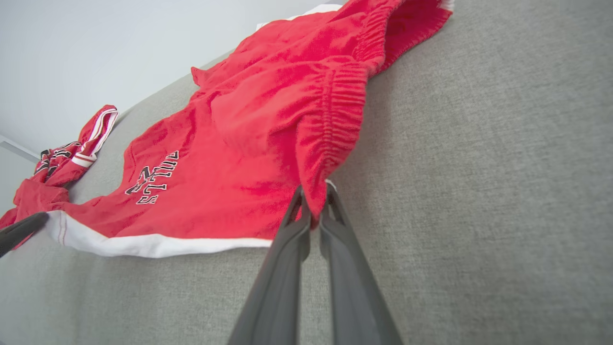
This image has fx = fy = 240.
Is pixel <494, 73> nearer to the camera than pixel <120, 332>, or the other way round? Reply in plain English.
Between pixel <120, 332> and pixel <494, 73>, the one closer to the camera is pixel <494, 73>.

Tell me the distance from the viewpoint to pixel <173, 288>. Answer in millimeters. Reply in plain English.
Pixel <173, 288> sits 157 mm from the camera.

What is the depth value of pixel <123, 314> (millimeters)? Reply in plain English.
Pixel <123, 314> is at a depth of 167 mm.

How much farther from the viewer is pixel <107, 90> than pixel <146, 330> (millimeters)? Reply in plain English.
The extra depth of pixel <107, 90> over pixel <146, 330> is 499 mm.

